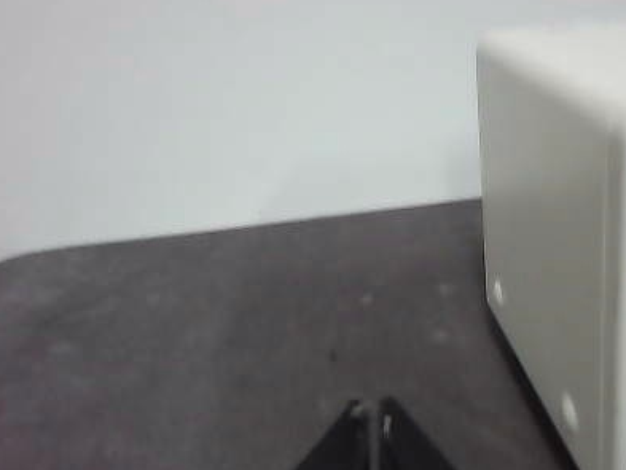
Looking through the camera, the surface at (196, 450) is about 16.7in away.
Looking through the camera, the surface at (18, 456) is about 17.5in away.
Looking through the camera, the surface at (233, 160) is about 28.7in away.
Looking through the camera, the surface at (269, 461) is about 15.9in away.
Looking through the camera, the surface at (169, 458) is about 16.6in away.
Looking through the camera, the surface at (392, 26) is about 26.6in away.
